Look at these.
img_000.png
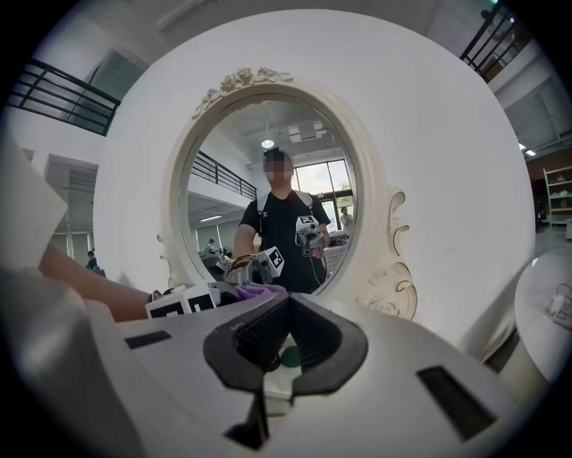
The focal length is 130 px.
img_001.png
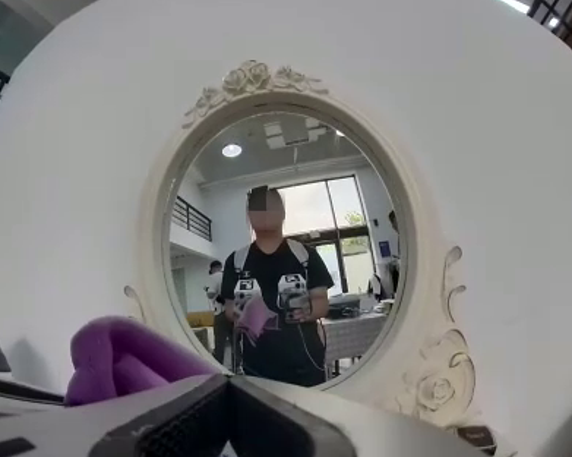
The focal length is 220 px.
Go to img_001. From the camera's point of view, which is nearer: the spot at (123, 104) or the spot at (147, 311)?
the spot at (147, 311)
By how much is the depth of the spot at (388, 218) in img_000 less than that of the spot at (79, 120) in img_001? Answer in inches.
10.6in
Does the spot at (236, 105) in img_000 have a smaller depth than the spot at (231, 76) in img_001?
yes
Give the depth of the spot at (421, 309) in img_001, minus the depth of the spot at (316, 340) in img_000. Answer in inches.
9.7in
